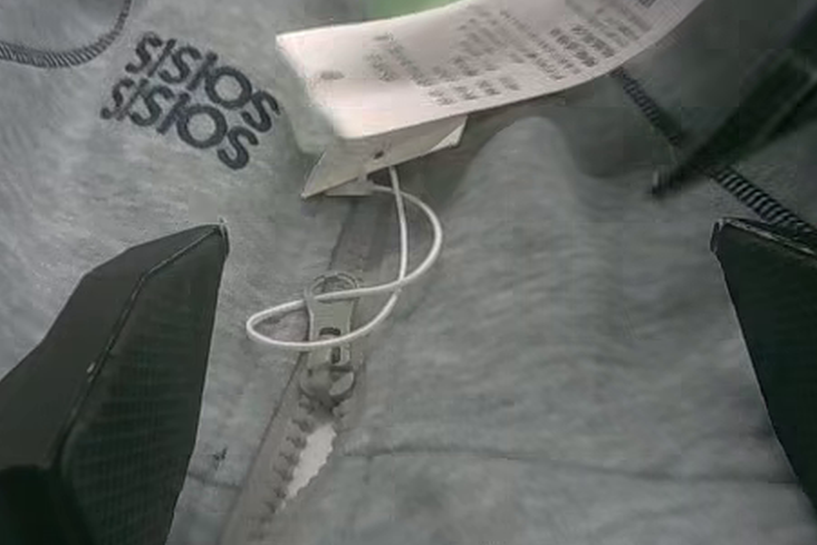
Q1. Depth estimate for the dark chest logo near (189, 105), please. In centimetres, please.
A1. Its depth is about 14.9 cm.

